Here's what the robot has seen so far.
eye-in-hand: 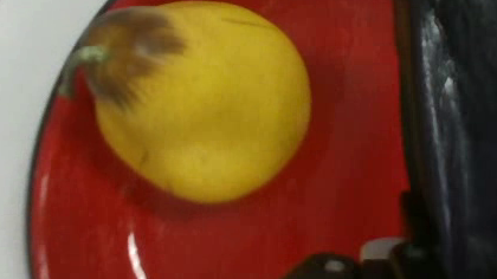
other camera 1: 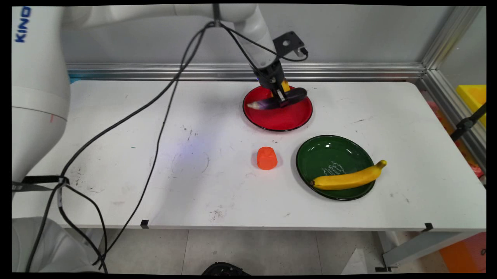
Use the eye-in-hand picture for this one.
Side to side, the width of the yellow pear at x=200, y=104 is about 0.07 m.
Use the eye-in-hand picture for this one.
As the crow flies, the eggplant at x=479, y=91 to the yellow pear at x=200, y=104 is 0.11 m.
